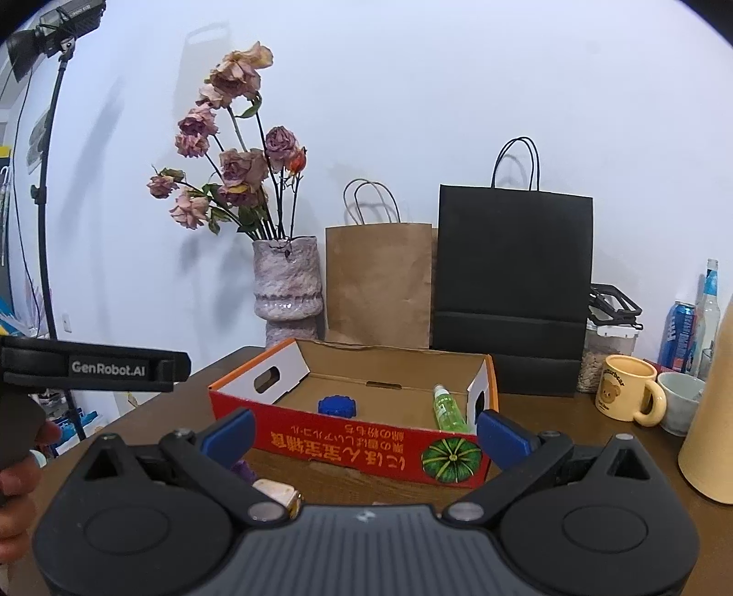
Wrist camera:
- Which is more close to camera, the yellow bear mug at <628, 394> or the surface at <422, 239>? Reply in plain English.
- Of the two, the yellow bear mug at <628, 394> and the surface at <422, 239>, the one nearest the camera is the yellow bear mug at <628, 394>.
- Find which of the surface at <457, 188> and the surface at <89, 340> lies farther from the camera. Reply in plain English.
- Of the surface at <457, 188> and the surface at <89, 340>, the one with the larger depth is the surface at <89, 340>.
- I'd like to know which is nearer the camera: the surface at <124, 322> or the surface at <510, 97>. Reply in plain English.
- Between the surface at <510, 97> and the surface at <124, 322>, the nearer to the camera turns out to be the surface at <510, 97>.
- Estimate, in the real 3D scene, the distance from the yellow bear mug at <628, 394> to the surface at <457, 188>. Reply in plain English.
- The distance from the yellow bear mug at <628, 394> to the surface at <457, 188> is 16.3 inches.
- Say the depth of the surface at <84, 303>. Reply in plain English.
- Looking through the camera, the surface at <84, 303> is about 40.1 inches away.
